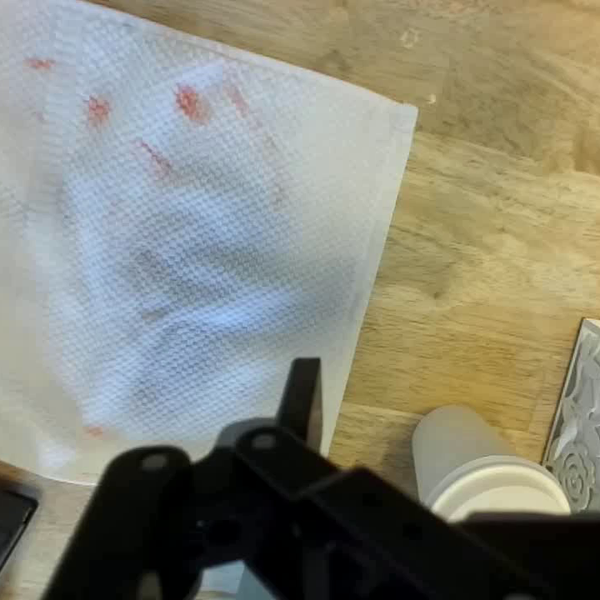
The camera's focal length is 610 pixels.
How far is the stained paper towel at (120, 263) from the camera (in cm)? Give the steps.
Real size ~ 30.4 cm
Edge pixels: (62, 479), (182, 33)
Size in pixels = sqrt((182 - 62)**2 + (479 - 33)**2) = 462 px
Distance = focal length * real size / size in pixels = 610 * 30.4 / 462 = 40.1 cm
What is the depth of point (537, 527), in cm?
9.4
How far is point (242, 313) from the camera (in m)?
0.405
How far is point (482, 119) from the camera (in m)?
0.393
